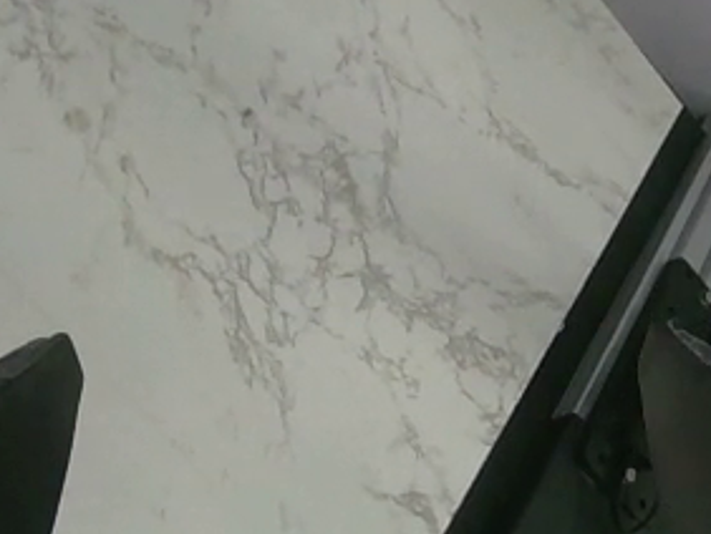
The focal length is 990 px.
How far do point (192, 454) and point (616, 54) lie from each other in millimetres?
484

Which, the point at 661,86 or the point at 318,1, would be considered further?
the point at 661,86

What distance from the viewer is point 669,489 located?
13.7 cm

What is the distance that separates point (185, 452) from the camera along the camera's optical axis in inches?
17.80

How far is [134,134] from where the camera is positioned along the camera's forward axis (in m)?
0.487

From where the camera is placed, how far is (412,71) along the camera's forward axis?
61.7cm

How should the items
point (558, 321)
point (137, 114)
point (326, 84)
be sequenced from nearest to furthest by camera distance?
point (137, 114) < point (326, 84) < point (558, 321)

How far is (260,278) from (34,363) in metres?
0.375

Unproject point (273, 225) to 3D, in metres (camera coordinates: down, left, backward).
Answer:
(-0.022, 0.043, -0.520)

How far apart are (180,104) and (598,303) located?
31.1 cm

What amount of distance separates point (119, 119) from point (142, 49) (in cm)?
4.5

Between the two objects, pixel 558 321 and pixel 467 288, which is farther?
pixel 558 321

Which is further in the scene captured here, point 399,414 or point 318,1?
point 318,1

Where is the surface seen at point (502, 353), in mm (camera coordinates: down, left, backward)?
(51, -87, -588)

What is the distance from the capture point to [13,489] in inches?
4.82

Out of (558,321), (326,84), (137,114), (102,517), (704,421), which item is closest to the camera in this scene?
(704,421)

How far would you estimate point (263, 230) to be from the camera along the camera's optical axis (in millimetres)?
514

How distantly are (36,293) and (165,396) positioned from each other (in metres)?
0.074

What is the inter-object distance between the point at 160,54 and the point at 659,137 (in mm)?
419

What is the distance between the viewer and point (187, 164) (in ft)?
1.640

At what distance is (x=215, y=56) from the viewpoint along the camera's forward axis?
531mm

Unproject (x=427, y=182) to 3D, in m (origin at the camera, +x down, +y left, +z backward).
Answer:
(-0.051, -0.043, -0.595)

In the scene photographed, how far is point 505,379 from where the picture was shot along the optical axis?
58.4 centimetres
